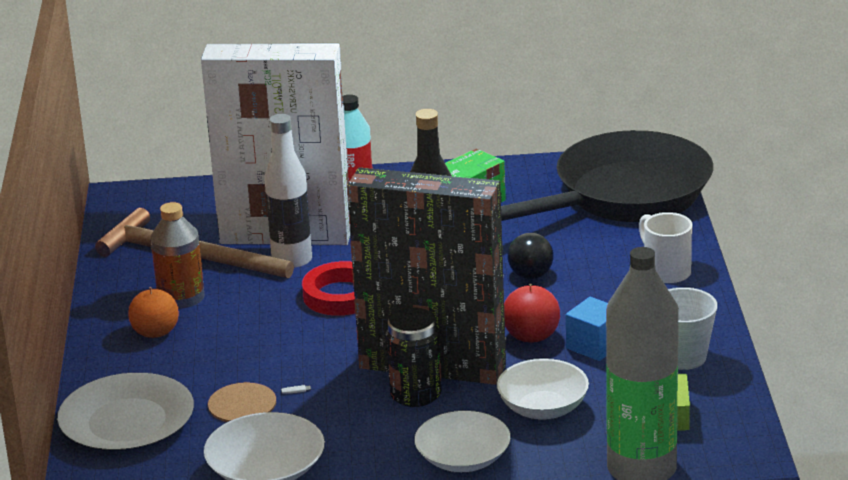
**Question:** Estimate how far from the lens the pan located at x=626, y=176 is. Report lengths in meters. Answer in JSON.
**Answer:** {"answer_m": 3.55}

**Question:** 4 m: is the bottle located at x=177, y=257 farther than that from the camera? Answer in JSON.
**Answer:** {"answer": false}

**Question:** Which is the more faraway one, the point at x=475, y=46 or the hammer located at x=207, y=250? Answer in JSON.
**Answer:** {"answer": "point at x=475, y=46"}

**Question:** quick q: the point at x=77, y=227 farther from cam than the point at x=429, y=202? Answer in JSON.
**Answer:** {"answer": true}

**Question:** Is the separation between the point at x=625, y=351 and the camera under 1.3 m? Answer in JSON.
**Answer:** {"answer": false}

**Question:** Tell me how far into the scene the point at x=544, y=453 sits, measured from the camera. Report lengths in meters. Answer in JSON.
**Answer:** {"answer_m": 2.92}

